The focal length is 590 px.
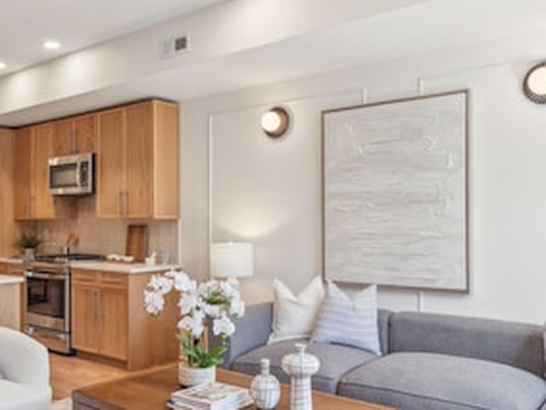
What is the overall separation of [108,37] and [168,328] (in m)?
2.52

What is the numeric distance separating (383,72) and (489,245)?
139cm

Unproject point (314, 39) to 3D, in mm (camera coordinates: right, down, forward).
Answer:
(233, -1003, 3784)

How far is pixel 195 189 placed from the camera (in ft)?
17.7

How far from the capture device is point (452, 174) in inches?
157

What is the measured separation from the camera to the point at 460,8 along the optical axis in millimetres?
3363

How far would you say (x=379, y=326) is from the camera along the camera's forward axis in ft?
12.9

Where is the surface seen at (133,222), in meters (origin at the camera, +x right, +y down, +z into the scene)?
(-1.40, 0.18, 5.78)

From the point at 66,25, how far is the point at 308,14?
1.96 meters

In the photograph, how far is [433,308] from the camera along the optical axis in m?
4.04

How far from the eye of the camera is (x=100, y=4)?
4.09m

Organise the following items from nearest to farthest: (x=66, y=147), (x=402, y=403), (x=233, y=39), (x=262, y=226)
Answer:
1. (x=402, y=403)
2. (x=233, y=39)
3. (x=262, y=226)
4. (x=66, y=147)

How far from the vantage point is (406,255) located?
4112mm

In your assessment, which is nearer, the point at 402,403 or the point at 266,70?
the point at 402,403

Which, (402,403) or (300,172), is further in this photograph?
(300,172)

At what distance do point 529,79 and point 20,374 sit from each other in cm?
337

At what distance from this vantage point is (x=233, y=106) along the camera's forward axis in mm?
5137

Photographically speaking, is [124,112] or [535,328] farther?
[124,112]

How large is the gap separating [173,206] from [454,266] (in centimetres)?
260

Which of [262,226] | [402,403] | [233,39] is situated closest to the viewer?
[402,403]

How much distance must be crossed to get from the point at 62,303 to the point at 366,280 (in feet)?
9.74

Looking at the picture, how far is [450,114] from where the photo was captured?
13.2ft

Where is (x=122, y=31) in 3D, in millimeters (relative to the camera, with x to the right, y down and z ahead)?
(-1192, -1337, 4627)
